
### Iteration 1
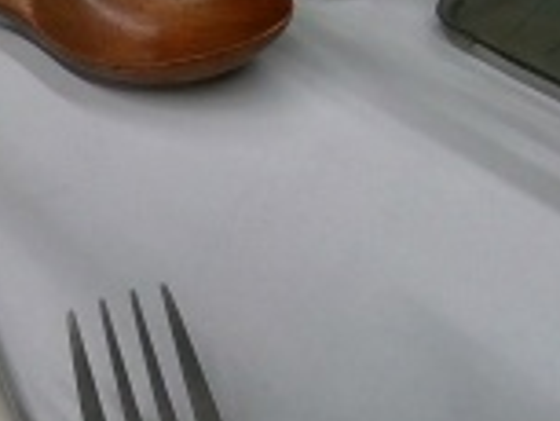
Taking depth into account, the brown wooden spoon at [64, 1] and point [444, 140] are four inches apart.

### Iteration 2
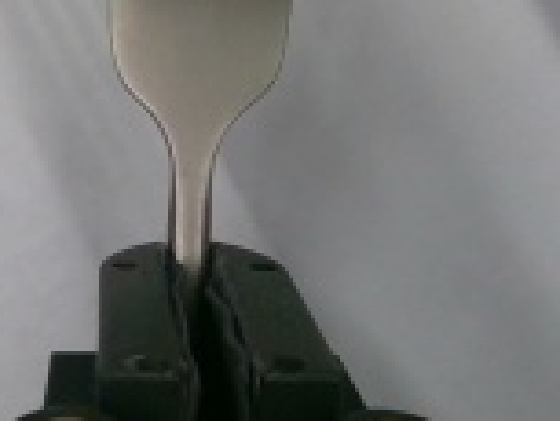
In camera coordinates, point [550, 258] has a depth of six inches.
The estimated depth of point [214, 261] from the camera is four inches.
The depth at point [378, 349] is five inches.
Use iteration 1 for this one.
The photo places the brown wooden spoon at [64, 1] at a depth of eight inches.
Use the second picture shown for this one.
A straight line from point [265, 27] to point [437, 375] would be three inches long.
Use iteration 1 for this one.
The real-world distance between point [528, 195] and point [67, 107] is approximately four inches.
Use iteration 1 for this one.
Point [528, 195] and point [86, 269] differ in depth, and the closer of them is point [86, 269].
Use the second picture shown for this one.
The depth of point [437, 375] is five inches.
